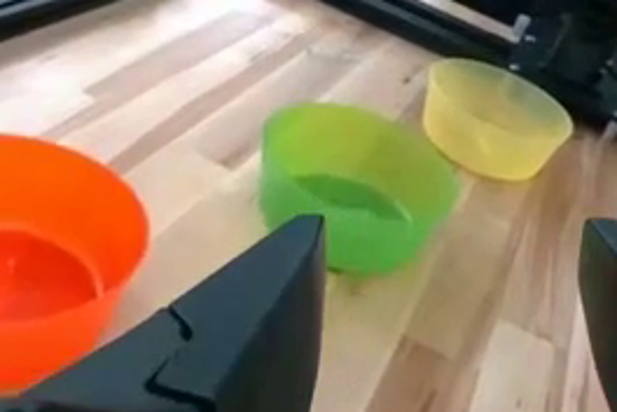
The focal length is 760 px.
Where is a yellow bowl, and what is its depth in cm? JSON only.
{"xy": [494, 148], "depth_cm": 55.5}
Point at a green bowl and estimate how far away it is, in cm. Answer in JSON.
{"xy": [354, 172], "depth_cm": 49.2}
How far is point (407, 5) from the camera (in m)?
0.801
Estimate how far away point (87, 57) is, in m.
0.519
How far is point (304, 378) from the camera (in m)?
0.091
